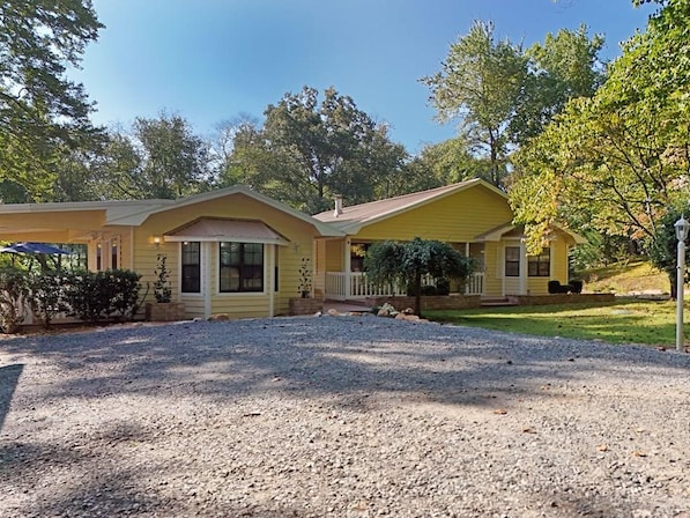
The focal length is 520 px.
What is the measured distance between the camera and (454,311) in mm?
15731

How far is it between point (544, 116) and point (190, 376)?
29.2 metres

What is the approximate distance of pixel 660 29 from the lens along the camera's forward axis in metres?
10.4

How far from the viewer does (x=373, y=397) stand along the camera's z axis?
15.7 feet

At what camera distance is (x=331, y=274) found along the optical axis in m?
18.1

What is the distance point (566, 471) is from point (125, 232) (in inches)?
484

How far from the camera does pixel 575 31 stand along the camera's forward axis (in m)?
30.6

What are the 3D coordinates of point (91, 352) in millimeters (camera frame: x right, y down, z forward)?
(-3729, 1369, 7564)

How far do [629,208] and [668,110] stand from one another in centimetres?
450

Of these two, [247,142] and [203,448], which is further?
[247,142]

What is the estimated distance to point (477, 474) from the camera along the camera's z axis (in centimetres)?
302

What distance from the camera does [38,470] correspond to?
3.15m

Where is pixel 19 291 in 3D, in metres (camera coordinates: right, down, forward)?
(-6.46, 0.65, 10.17)

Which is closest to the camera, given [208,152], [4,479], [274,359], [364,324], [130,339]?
[4,479]

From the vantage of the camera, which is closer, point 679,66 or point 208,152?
point 679,66

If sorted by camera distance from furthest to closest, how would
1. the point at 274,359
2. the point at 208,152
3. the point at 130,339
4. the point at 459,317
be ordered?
the point at 208,152, the point at 459,317, the point at 130,339, the point at 274,359

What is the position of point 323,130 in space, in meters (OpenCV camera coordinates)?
(-1.51, -8.82, 35.27)

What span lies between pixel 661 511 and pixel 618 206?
56.4ft

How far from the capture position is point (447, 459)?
3.25m

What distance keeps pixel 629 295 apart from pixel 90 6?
2266 centimetres

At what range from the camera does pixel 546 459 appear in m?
3.26

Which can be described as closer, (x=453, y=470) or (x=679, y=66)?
(x=453, y=470)

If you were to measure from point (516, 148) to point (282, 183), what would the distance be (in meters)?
15.2
